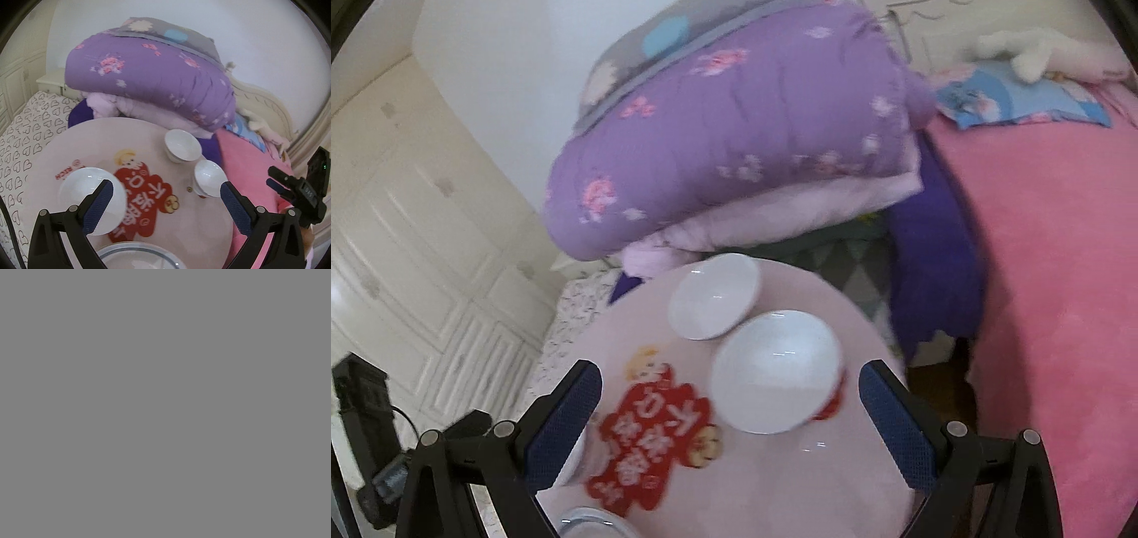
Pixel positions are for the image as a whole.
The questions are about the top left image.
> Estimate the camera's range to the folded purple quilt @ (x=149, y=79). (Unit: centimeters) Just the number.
50.2
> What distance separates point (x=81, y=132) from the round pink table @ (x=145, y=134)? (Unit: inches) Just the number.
8.0
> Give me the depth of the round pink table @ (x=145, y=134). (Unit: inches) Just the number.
16.6
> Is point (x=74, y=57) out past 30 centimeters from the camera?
yes
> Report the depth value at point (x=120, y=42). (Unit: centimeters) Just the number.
47.7
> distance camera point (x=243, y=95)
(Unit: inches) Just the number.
41.7
